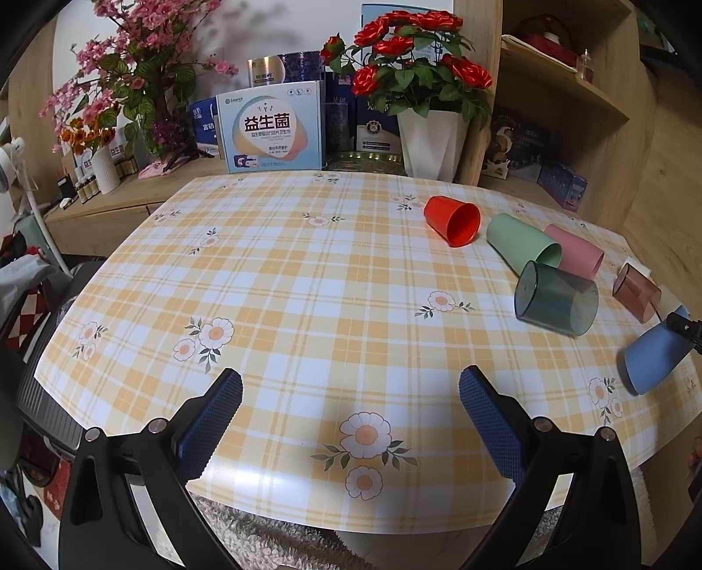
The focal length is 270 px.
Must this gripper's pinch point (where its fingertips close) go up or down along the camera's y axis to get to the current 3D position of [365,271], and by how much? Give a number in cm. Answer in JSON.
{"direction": "up", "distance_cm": 5.8}

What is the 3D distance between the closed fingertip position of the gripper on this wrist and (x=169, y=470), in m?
0.097

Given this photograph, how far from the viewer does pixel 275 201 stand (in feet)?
1.477

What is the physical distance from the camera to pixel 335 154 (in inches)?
28.48

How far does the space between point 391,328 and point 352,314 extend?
0.136 feet

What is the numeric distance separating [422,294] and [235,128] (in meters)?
0.624

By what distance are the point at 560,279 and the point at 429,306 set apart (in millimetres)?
153

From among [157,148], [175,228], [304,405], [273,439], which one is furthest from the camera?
[157,148]

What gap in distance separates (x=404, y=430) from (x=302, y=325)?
0.136m

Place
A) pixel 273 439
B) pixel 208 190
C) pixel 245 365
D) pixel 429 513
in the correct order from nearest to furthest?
pixel 429 513 → pixel 273 439 → pixel 245 365 → pixel 208 190

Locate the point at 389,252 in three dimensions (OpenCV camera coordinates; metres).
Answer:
(0.052, -0.050, 0.345)

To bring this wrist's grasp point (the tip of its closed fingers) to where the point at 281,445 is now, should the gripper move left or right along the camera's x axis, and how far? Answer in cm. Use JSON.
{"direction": "left", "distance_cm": 5.1}

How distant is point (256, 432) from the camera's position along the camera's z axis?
181mm

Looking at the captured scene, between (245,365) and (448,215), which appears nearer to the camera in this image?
(245,365)

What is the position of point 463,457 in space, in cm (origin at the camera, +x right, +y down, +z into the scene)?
(8.8, 12.9, 16.8)

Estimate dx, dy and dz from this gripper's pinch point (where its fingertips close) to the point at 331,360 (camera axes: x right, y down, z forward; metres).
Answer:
(-0.016, 0.026, 0.102)

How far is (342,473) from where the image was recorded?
16.3 centimetres

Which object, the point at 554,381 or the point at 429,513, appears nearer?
the point at 429,513

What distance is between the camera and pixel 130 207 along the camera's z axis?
622 mm

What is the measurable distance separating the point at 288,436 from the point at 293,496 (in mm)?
49

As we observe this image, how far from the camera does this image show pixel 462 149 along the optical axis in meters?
0.525

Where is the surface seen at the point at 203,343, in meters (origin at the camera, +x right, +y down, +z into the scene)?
(-0.146, 0.052, 0.238)

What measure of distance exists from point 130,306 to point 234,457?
0.246m

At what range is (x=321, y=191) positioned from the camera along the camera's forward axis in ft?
1.571

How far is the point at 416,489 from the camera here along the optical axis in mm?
152

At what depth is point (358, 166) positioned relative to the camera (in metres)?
0.657

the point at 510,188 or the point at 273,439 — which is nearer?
the point at 273,439
